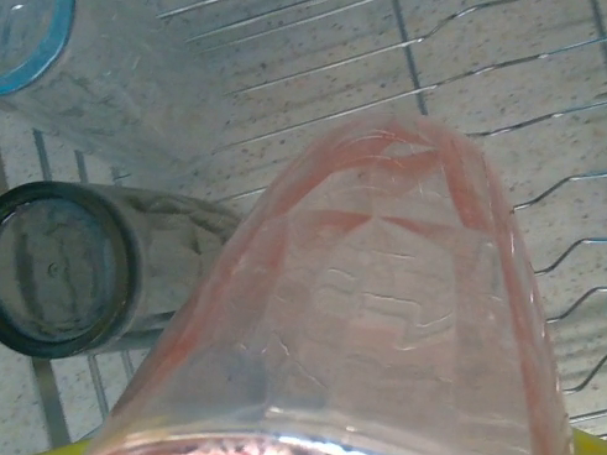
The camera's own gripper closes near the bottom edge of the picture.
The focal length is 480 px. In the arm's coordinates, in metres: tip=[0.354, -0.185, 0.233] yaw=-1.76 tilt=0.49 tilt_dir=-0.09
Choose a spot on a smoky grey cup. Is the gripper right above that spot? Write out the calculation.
Smoky grey cup: pixel (55, 270)
Spot straight below the gripper: (352, 333)
Error right in the picture ≈ -0.098 m
Error up in the picture ≈ 0.037 m
Picture right, in the arm's axes = (cos(yaw), sin(yaw)) = (cos(-1.76), sin(-1.76)) = (-0.188, -0.982)
Picture up, in the arm's axes = (-sin(yaw), cos(yaw)) = (0.982, -0.188)
Move = error right × picture right + error up × picture up = -0.098 × (-0.188, -0.982) + 0.037 × (0.982, -0.188) = (0.055, 0.089) m
Goal = tip + move = (0.354, -0.185) + (0.055, 0.089) = (0.409, -0.096) m
Distance to move = √(0.055² + 0.089²) = 0.105 m
Lined up (within 0.02 m)? 0.105 ≥ 0.02, so no
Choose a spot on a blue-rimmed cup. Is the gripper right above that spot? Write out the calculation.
Blue-rimmed cup: pixel (5, 30)
Spot straight below the gripper: (352, 333)
Error right in the picture ≈ -0.114 m
Error up in the picture ≈ 0.117 m
Picture right, in the arm's axes = (cos(yaw), sin(yaw)) = (cos(-1.76), sin(-1.76)) = (-0.188, -0.982)
Picture up, in the arm's axes = (-sin(yaw), cos(yaw)) = (0.982, -0.188)
Move = error right × picture right + error up × picture up = -0.114 × (-0.188, -0.982) + 0.117 × (0.982, -0.188) = (0.136, 0.090) m
Goal = tip + move = (0.354, -0.185) + (0.136, 0.090) = (0.490, -0.095) m
Distance to move = √(0.136² + 0.090²) = 0.163 m
Lined up (within 0.02 m)? 0.163 ≥ 0.02, so no
